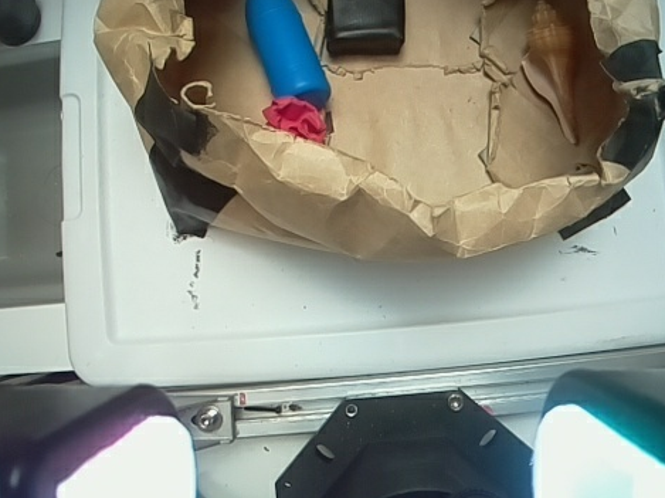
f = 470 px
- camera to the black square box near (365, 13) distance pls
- Roughly 27.3 cm.
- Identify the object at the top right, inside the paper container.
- It is a brownish-orange spiral seashell with a long pointed end.
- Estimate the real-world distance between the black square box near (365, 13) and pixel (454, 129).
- Around 8.7 cm.
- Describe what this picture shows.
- A robot's gripper camera looks down at a cut-down brown paper bag with black tape, holding a blue cylindrical object, a crumpled pinkish-red piece, a black case and a spiral seashell, on a white plastic surface.
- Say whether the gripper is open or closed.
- It looks open.
